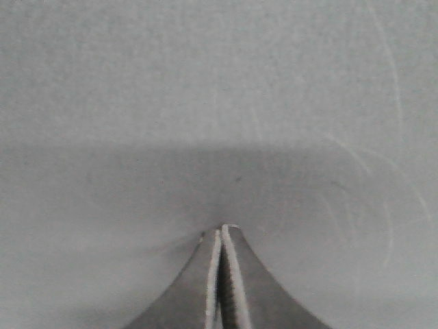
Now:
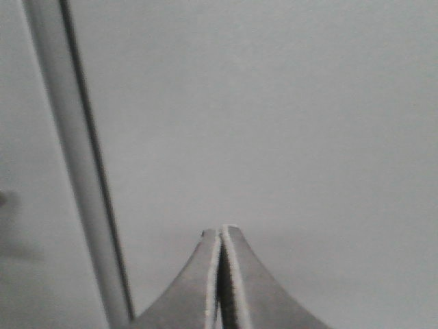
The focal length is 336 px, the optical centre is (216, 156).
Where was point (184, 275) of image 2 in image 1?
on the gripper
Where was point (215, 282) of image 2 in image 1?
on the gripper
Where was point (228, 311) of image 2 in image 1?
on the gripper
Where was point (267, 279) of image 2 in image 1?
on the gripper
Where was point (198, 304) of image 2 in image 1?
on the gripper
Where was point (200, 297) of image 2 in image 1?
on the gripper
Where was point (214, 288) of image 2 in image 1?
on the gripper
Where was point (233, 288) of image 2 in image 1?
on the gripper
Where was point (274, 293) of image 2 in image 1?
on the gripper
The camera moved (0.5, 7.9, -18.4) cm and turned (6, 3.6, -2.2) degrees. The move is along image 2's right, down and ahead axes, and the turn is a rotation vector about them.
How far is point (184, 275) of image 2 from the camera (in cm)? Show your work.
Match in image 1: it moves with the camera, so can't triangulate
Depth by eye ≈ 8.2 cm
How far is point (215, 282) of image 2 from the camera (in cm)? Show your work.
Match in image 1: it moves with the camera, so can't triangulate
Depth by eye ≈ 8.3 cm
